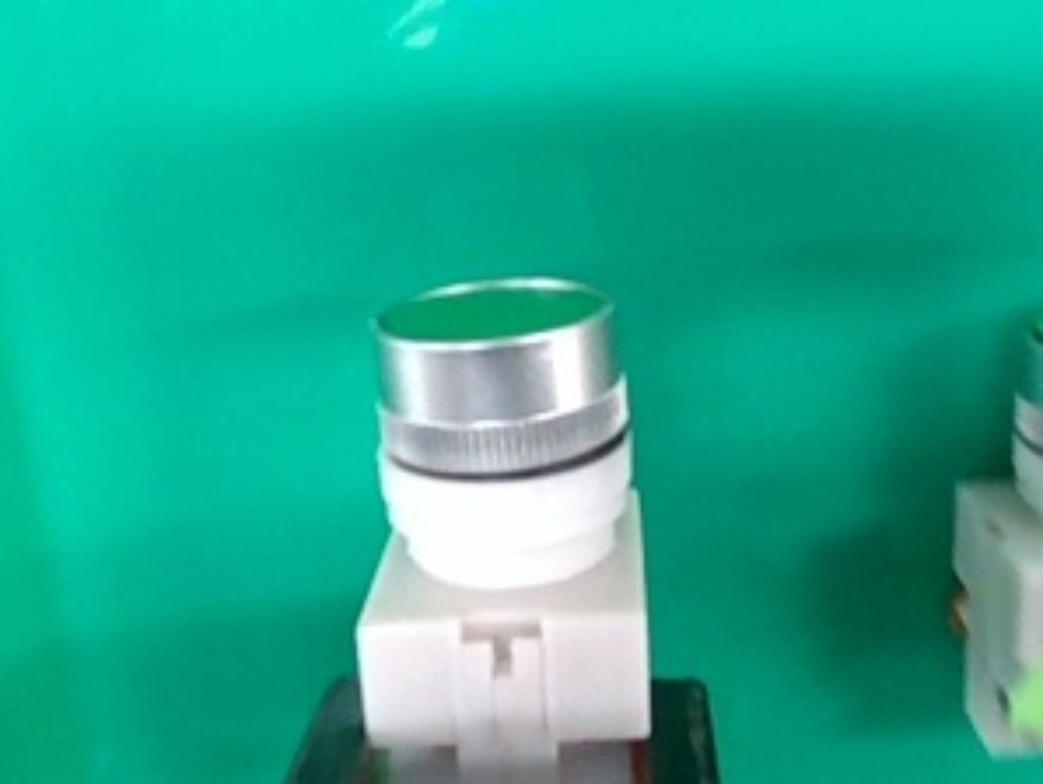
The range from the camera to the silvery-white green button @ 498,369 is 0.139 metres.
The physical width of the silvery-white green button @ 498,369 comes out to 0.025 metres.
